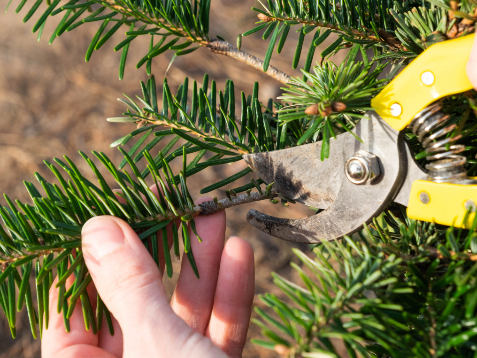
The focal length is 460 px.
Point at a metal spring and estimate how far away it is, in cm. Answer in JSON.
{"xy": [440, 147], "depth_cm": 14.7}
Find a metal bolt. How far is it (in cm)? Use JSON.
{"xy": [362, 167], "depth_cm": 16.2}
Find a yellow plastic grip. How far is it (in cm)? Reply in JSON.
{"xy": [425, 81], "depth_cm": 14.7}
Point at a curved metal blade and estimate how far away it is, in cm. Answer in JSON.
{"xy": [332, 183], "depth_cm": 17.3}
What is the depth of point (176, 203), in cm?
17.6
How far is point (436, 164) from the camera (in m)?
0.152
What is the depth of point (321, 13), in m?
0.171
